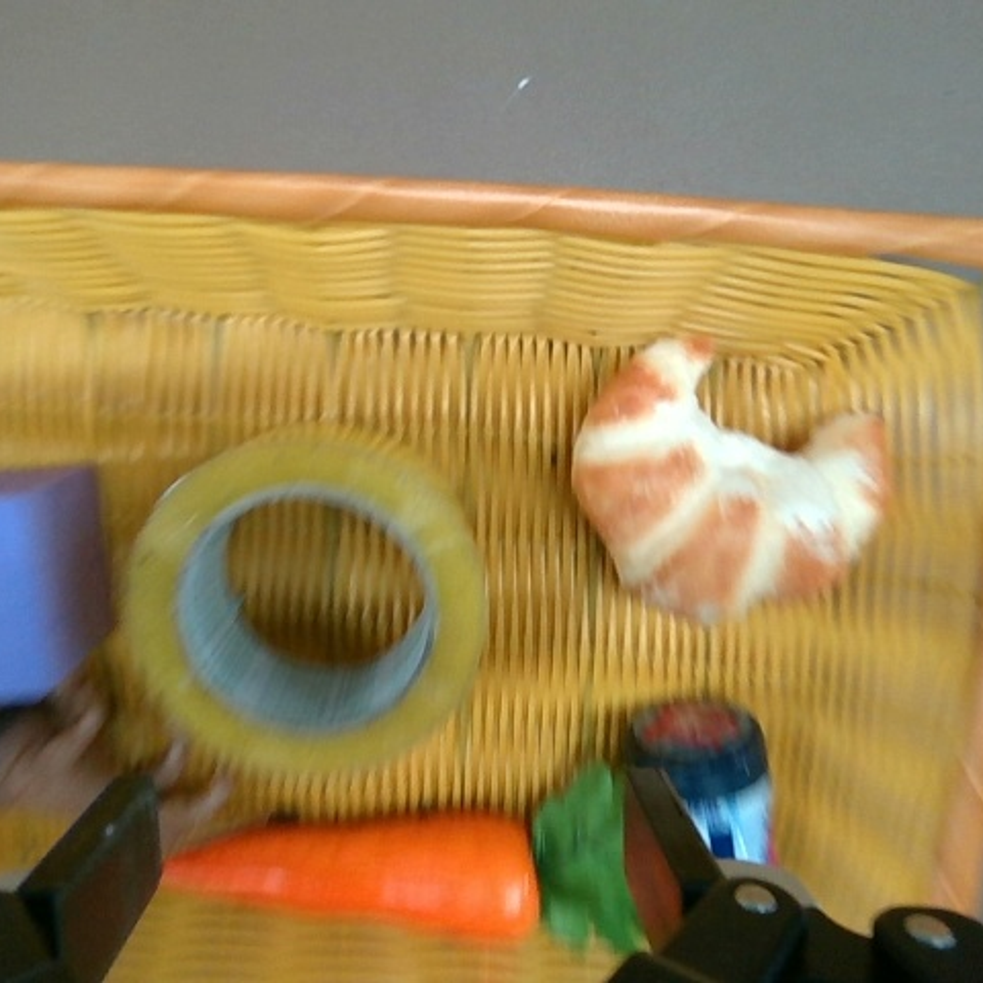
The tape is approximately 11.1 cm in width.
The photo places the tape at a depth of 26.0 cm.
